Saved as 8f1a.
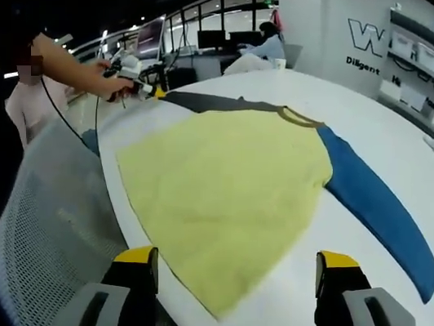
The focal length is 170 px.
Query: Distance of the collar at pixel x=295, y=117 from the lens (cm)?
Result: In camera coordinates, the collar at pixel x=295, y=117 has a depth of 39.8 centimetres.
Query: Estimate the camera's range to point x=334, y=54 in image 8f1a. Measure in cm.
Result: Point x=334, y=54 in image 8f1a has a depth from the camera of 170.4 centimetres.
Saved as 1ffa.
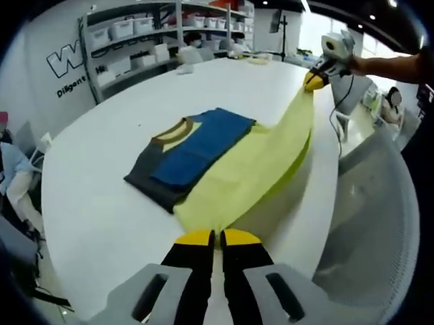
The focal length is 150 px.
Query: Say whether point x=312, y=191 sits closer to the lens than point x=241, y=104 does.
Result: yes
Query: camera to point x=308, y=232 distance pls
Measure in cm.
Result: Relative to the camera, point x=308, y=232 sits at a depth of 21.3 centimetres.
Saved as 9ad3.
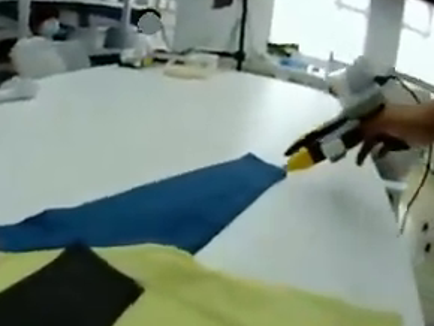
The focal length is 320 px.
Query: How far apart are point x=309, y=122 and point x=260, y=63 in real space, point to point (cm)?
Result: The distance separating point x=309, y=122 and point x=260, y=63 is roughly 244.8 centimetres.
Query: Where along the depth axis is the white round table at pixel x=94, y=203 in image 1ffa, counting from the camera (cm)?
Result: Relative to the camera, the white round table at pixel x=94, y=203 in image 1ffa sits at a depth of 25.5 centimetres.
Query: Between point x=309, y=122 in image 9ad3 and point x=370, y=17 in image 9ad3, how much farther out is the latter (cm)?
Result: The depth offset of point x=370, y=17 in image 9ad3 relative to point x=309, y=122 in image 9ad3 is 396.8 centimetres.
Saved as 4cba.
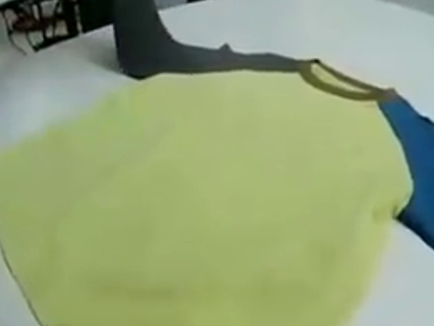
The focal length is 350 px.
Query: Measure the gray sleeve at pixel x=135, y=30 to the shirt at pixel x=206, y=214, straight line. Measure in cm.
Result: The distance from the gray sleeve at pixel x=135, y=30 to the shirt at pixel x=206, y=214 is 33.8 centimetres.
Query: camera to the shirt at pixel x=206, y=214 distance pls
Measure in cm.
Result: In this image, the depth of the shirt at pixel x=206, y=214 is roughly 25.8 centimetres.
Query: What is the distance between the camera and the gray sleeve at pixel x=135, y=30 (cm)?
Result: The z-distance from the camera to the gray sleeve at pixel x=135, y=30 is 47.9 centimetres.
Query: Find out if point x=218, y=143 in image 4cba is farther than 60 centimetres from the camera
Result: no
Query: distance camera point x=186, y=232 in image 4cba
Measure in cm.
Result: The camera sees point x=186, y=232 in image 4cba at a depth of 24.4 centimetres.
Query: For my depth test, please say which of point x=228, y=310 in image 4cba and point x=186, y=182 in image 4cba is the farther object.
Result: Comparing point x=228, y=310 in image 4cba with point x=186, y=182 in image 4cba, the object at greater depth is point x=186, y=182 in image 4cba.
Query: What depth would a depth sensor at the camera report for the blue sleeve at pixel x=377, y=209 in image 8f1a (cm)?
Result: The range from the camera to the blue sleeve at pixel x=377, y=209 in image 8f1a is 17.7 centimetres.
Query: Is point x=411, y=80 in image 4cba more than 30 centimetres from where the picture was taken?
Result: yes
